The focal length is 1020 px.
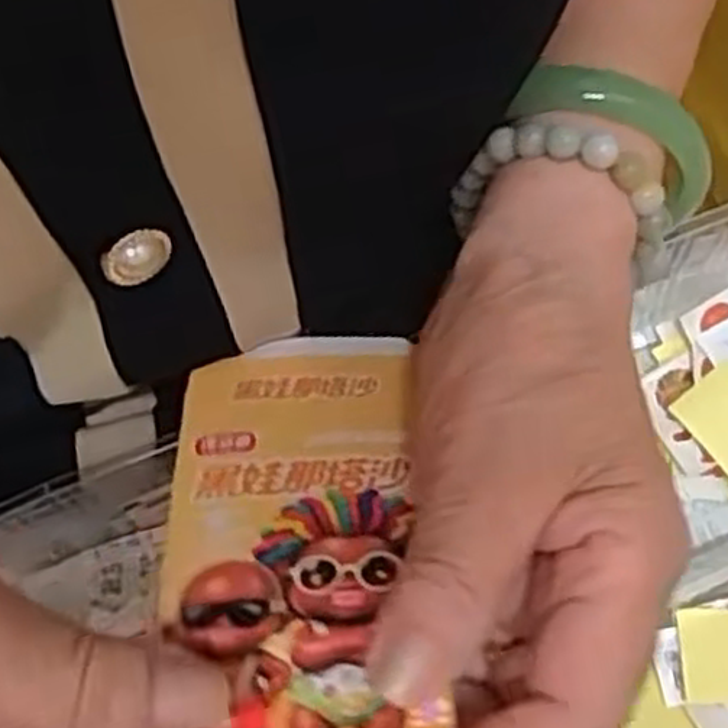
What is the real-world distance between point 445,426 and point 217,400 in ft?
0.264

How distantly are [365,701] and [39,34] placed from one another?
0.149 metres

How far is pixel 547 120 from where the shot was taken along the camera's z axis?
0.841 feet

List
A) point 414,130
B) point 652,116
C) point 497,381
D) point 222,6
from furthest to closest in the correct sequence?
point 414,130 → point 652,116 → point 497,381 → point 222,6

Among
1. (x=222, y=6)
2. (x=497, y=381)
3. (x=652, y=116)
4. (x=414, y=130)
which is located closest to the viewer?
(x=222, y=6)

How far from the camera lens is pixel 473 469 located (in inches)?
8.59

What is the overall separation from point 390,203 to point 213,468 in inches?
4.65

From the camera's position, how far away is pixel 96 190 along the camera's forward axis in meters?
0.227

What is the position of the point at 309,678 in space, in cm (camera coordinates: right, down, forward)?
(-1.2, 6.7, 22.4)

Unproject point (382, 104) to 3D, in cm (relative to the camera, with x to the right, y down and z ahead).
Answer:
(0.6, -8.6, 33.6)

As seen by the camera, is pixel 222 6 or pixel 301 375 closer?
pixel 222 6

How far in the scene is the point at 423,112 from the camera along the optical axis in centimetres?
33.5

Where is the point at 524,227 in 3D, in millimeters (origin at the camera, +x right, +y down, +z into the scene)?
(38, -33, 242)

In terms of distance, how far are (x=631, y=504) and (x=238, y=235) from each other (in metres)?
0.112

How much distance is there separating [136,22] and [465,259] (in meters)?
0.095

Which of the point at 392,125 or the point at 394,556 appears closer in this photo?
the point at 394,556

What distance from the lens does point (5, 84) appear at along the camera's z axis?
0.199 metres

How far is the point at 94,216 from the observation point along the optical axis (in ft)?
0.767

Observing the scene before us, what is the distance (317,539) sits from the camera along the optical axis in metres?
0.247

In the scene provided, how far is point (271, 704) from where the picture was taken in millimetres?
220

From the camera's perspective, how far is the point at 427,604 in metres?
0.215

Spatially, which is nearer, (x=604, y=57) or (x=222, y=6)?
(x=222, y=6)
